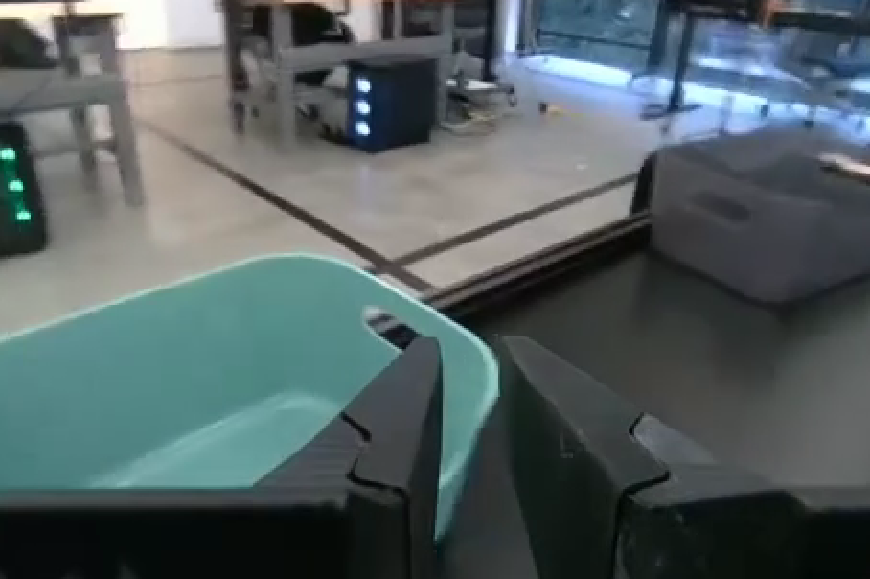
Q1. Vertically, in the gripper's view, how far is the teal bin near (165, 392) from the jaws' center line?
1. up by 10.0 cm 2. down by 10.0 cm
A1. 2.

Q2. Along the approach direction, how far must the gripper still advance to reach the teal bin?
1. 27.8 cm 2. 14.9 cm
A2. 2.

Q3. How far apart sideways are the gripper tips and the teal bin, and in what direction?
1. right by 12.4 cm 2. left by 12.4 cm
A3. 2.

